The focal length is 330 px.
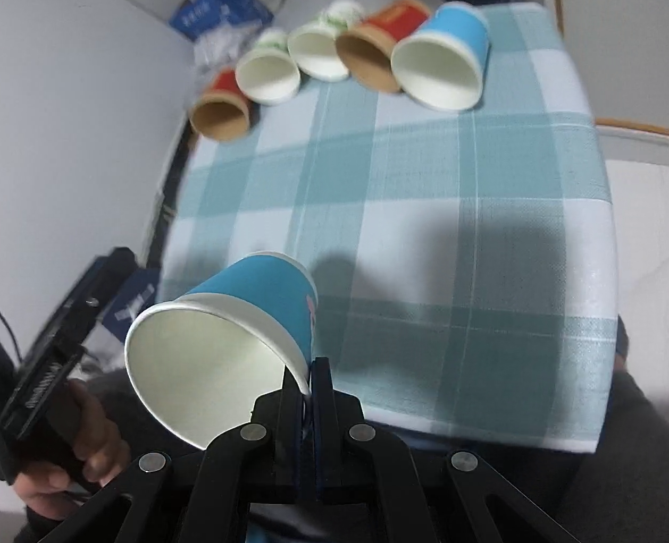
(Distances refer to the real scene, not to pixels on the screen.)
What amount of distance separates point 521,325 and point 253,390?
0.16 meters

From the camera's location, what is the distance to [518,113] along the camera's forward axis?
20.0 centimetres

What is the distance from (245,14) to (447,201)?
4.775 ft

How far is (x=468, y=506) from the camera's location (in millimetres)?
50

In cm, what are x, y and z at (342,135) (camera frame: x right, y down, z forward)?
(0.9, -12.4, 28.2)

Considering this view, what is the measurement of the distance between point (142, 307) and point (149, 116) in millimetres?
778

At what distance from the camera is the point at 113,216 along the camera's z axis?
98.1 centimetres

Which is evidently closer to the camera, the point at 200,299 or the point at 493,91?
the point at 200,299

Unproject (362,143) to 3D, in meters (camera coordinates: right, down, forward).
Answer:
(0.026, -0.111, 0.268)

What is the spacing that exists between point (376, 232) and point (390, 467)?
191mm

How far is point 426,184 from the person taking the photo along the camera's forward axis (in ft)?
0.75

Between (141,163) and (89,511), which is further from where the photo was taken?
(141,163)

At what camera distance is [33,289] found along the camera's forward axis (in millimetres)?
723

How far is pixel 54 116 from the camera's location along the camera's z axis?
717 millimetres

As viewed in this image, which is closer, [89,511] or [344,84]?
[89,511]

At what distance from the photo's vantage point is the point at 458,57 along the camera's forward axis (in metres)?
0.19

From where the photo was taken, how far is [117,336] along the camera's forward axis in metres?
0.85
